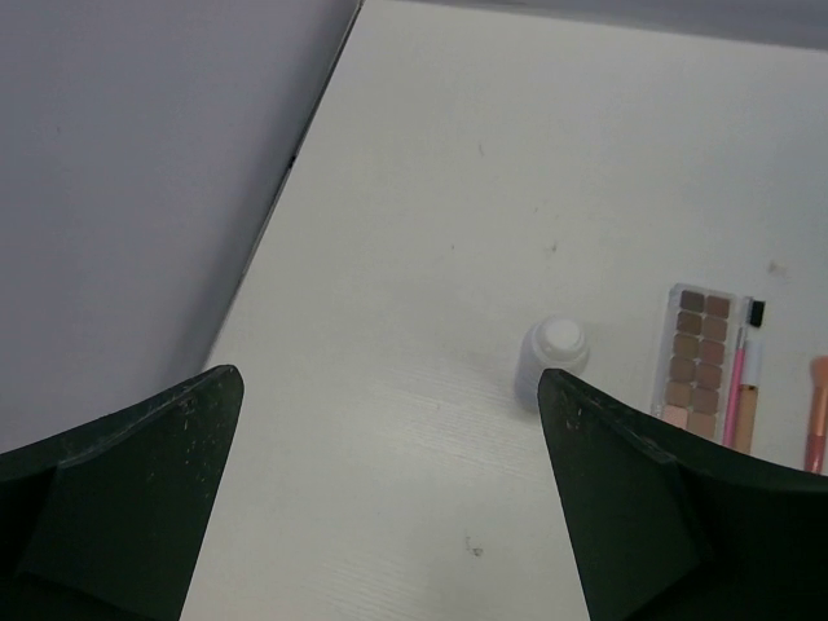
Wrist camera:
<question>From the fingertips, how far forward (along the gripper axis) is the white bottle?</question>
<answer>0.091 m</answer>
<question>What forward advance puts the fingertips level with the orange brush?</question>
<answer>0.086 m</answer>
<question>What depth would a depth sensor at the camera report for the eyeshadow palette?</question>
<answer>0.431 m</answer>
